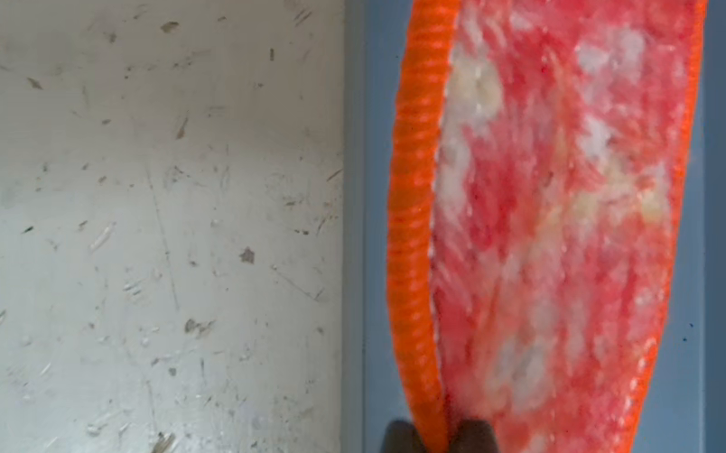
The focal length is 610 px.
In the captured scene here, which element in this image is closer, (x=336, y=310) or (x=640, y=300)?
(x=640, y=300)

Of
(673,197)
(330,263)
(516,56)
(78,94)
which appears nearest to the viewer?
(516,56)

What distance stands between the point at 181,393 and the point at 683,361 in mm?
202

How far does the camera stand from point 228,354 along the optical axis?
20.1 cm

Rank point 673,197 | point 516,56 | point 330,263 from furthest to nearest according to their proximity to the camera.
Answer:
point 330,263
point 673,197
point 516,56

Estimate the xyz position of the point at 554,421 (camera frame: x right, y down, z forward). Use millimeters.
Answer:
(36, 33, 115)

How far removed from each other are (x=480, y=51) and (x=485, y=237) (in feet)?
0.093

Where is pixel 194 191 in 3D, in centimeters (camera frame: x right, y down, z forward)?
(-4.9, -1.1, 19.0)

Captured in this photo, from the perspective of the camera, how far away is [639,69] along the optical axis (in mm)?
108

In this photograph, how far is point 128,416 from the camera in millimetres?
195

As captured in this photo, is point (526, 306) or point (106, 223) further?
point (106, 223)

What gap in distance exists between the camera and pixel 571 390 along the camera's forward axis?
0.377 ft

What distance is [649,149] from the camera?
11.3 centimetres

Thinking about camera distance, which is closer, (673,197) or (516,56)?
(516,56)

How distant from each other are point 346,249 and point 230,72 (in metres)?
0.066

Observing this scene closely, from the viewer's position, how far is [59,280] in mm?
183

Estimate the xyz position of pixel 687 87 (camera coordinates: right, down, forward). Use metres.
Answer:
(0.067, -0.026, 0.114)

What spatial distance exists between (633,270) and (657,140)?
0.97 inches

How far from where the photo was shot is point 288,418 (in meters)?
0.210

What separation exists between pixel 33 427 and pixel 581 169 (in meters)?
0.161

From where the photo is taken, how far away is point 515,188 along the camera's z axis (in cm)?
10.1

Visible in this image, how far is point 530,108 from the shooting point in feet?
0.327

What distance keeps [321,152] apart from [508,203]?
0.354 feet
